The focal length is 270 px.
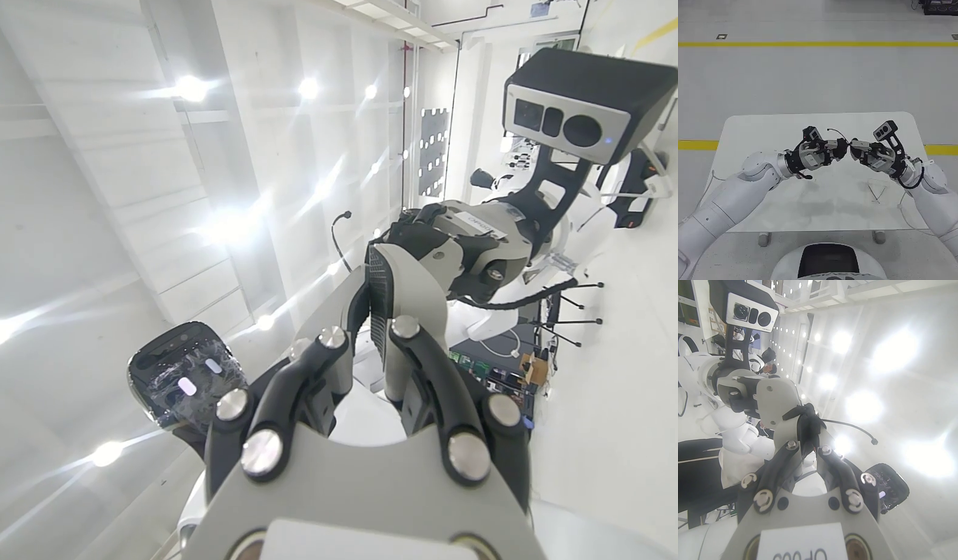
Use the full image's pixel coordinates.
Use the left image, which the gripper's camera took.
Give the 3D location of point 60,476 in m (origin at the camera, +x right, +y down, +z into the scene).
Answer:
(-3.633, 2.581, 4.203)

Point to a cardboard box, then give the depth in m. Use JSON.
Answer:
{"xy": [530, 363], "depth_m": 4.178}

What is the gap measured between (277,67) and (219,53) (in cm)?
99.8

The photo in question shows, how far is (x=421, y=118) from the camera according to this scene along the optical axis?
25.578 ft

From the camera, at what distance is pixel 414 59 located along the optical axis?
24.199ft

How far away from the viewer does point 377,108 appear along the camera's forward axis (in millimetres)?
6839

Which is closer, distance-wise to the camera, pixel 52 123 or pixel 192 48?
pixel 52 123

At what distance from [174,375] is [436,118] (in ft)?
30.059

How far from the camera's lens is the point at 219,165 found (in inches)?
181.43

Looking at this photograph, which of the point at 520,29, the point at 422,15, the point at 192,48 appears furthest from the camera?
the point at 422,15

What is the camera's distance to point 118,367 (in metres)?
4.369

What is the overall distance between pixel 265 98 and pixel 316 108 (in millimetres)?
1197

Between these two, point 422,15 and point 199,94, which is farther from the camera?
point 422,15

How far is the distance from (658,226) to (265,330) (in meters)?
5.780

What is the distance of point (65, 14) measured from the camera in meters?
3.102

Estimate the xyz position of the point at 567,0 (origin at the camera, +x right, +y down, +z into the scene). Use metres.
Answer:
(4.919, -6.029, 4.884)

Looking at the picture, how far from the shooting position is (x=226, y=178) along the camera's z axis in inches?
186.14

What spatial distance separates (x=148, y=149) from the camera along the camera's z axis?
3.909m
